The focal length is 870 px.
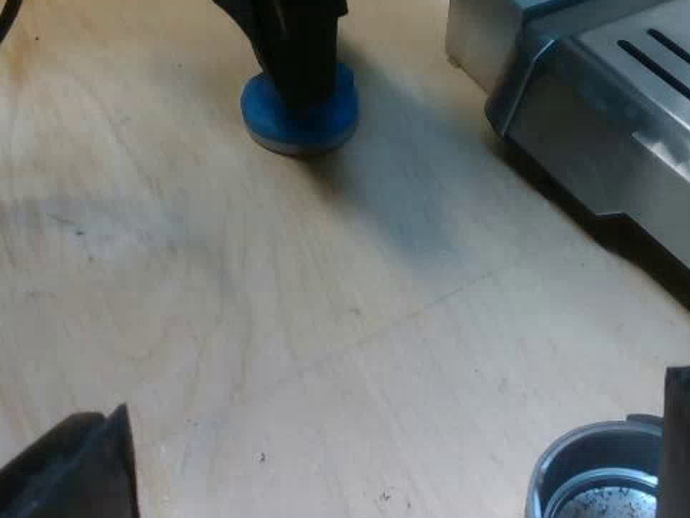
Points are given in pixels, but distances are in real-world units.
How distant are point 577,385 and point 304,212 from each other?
12.6cm

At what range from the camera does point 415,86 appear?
406 mm

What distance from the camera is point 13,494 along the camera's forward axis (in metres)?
0.081

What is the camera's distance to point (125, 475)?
101mm

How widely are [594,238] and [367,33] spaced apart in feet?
0.540

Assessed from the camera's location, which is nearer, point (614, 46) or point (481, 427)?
point (481, 427)

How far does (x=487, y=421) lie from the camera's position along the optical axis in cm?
28.5

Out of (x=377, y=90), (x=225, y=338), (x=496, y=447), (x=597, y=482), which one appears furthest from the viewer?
(x=377, y=90)

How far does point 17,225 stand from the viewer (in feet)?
1.121

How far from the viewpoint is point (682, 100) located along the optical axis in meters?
0.309

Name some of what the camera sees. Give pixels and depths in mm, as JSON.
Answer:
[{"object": "metal holder", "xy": [594, 510], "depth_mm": 245}, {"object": "espresso machine", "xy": [682, 88], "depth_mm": 316}]

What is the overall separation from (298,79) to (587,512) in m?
0.192

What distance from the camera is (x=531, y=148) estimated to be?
345 mm

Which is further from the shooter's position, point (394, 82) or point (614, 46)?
point (394, 82)

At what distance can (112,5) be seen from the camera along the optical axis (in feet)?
1.462

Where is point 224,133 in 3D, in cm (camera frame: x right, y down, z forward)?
(-5.2, -5.4, 38.1)

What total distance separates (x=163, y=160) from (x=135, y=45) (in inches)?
3.36

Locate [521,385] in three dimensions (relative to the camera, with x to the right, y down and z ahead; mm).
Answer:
(60, 43, 295)
